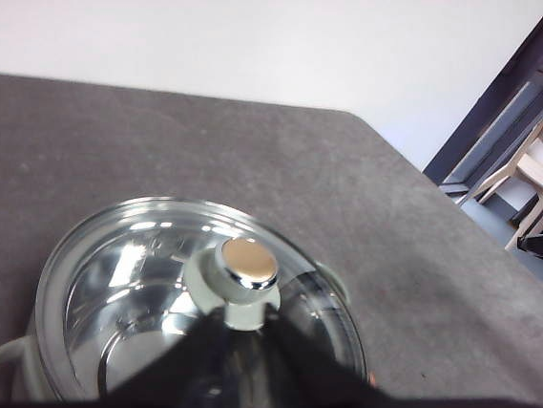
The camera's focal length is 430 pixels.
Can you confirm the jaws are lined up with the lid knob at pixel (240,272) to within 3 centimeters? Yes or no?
no
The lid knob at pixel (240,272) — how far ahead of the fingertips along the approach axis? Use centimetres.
13
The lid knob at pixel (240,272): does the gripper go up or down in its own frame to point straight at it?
down
